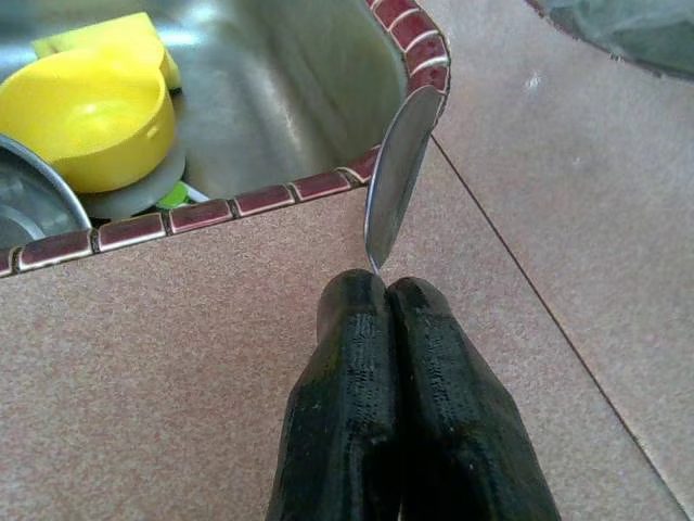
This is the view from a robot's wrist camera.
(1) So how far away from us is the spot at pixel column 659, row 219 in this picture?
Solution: About 152 millimetres.
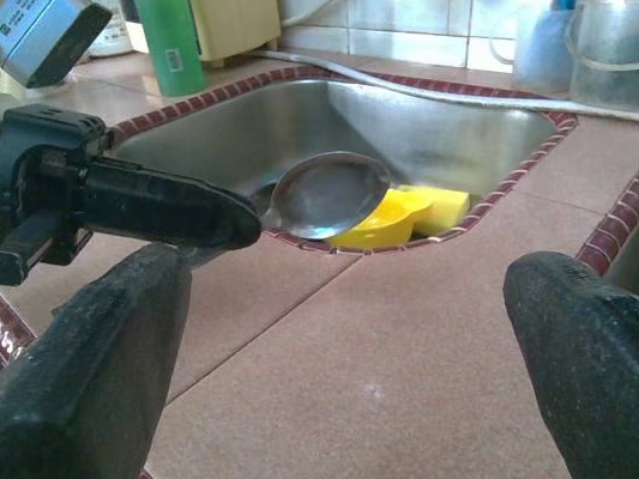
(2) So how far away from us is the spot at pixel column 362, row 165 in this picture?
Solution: About 291 millimetres.
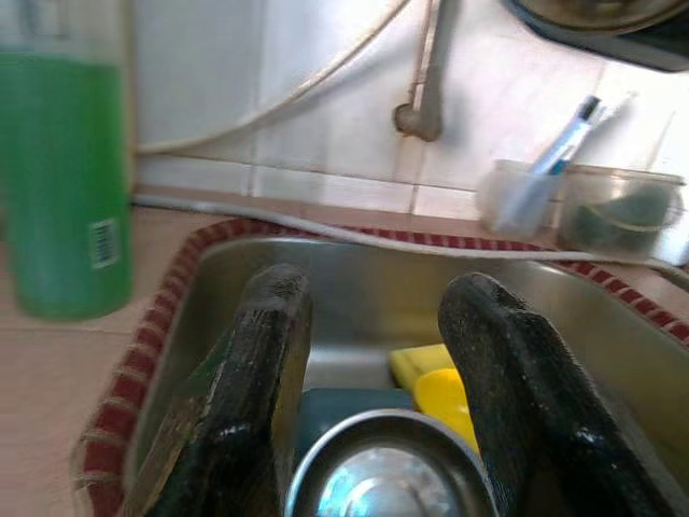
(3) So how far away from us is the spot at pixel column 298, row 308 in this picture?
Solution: About 81 millimetres.
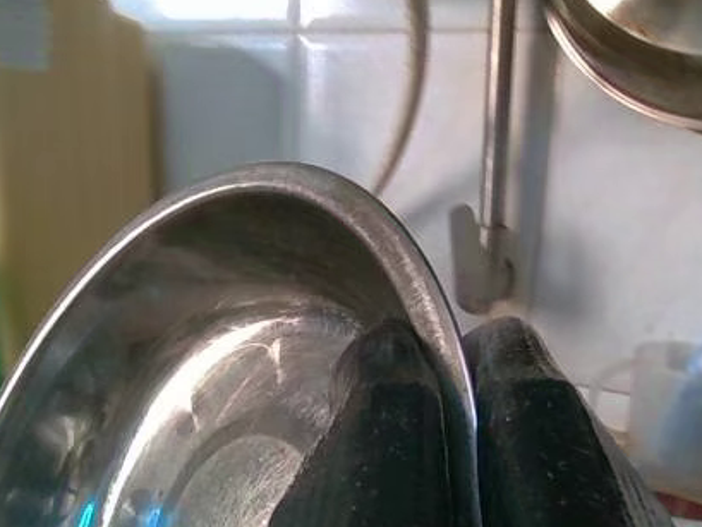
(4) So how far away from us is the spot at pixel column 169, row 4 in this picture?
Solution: About 572 millimetres.
